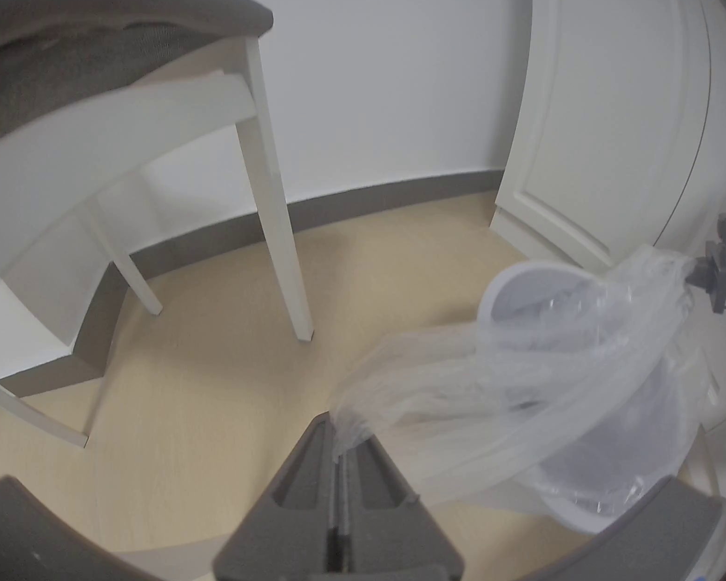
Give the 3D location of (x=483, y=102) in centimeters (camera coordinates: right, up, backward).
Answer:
(39.4, 58.8, -60.4)

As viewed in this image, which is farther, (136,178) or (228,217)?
(228,217)

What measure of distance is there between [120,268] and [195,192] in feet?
0.791

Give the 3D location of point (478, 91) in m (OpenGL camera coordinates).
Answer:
(0.370, 0.604, -0.572)

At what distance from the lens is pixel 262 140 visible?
0.180 m

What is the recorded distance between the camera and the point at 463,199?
0.833 m

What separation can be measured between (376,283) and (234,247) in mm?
393

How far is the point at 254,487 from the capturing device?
0.245 metres

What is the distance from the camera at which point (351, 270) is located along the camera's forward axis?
0.548 meters

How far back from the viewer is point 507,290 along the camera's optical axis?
0.642 ft

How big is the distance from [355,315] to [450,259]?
29.2cm

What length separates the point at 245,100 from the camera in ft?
0.471

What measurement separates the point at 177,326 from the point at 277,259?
334 mm

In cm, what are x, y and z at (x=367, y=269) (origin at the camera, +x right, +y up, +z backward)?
(1.0, 4.9, -55.2)

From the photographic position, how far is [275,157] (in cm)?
20.9

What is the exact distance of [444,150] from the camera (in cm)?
68.2

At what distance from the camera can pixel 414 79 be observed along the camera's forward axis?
1.608 feet

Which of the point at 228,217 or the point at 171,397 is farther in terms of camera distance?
the point at 228,217

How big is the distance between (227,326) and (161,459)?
272mm

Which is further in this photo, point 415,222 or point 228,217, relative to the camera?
point 415,222

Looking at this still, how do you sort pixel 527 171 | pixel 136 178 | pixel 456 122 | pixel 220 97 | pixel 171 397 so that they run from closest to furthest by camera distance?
pixel 220 97, pixel 171 397, pixel 136 178, pixel 527 171, pixel 456 122

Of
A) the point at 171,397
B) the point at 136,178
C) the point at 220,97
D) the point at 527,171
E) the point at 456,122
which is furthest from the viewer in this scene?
the point at 456,122

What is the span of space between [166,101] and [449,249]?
63.0cm
